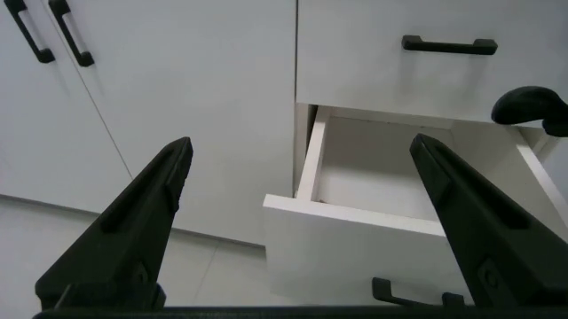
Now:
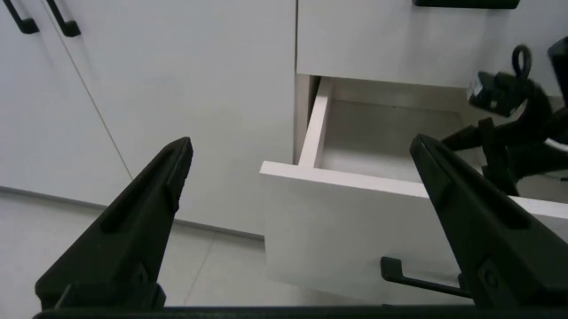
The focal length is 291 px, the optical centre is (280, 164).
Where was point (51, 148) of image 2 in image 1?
[61, 163]
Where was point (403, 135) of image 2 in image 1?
[397, 152]
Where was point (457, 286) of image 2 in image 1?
[440, 304]
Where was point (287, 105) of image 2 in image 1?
[288, 130]
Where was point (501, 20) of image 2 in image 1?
[482, 63]
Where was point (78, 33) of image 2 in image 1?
[92, 62]
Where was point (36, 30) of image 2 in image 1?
[52, 59]
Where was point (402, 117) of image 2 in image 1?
[396, 134]
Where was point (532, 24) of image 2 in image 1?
[510, 66]
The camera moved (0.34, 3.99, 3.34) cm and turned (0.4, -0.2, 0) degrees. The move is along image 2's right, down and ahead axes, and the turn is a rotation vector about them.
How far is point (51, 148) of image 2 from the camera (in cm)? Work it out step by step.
In image 1: (61, 163)
Lens distortion: small
Without the rotation = (61, 163) rotated by (-0.4, 0.2, 0) degrees = (63, 165)
Shift in y = 165 − 148 = 17 px
Pixels from centre = 165 − 164 = 1 px
Depth = (focal length × move down − pixels from centre × move ahead) / shift = (291 × 3.99 − 1 × 3.34) / 17 = (1161.09 − 3.34) / 17 = 1157.75 / 17 = 68.1 cm
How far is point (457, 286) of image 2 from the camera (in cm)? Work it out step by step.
In image 1: (440, 304)
Lens distortion: small
Without the rotation = (440, 304) rotated by (-0.4, 0.2, 0) degrees = (442, 307)
Shift in y = 307 − 286 = 21 px
Pixels from centre = 307 − 164 = 143 px
Depth = (focal length × move down − pixels from centre × move ahead) / shift = (291 × 3.99 − 143 × 3.34) / 21 = (1161.09 − 477.62) / 21 = 683.47 / 21 = 32.5 cm
